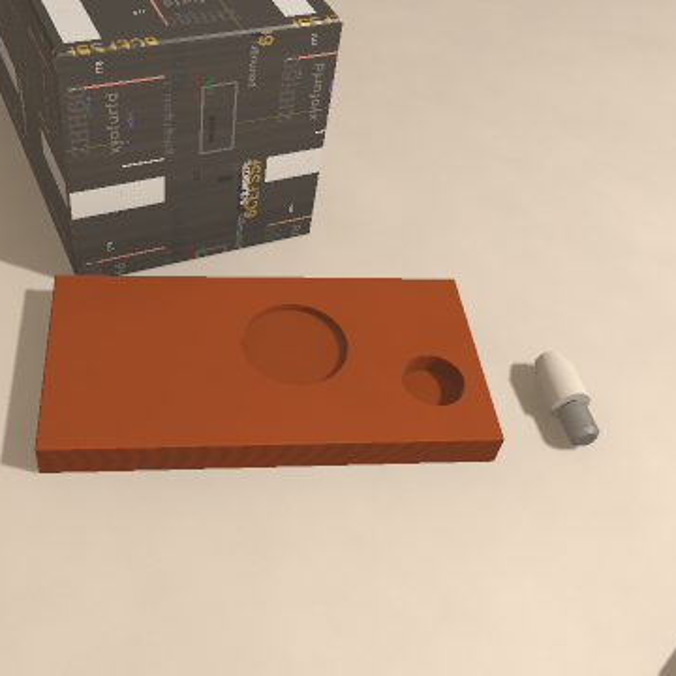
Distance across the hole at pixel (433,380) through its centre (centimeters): 2
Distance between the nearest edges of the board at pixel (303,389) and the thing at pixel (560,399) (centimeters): 2
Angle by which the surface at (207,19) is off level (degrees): 0
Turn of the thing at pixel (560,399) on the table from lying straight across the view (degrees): 77
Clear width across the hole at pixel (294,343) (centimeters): 4
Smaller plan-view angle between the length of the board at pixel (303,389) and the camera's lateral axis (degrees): 8
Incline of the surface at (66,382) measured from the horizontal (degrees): 0
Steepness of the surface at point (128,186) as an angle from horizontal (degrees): 90
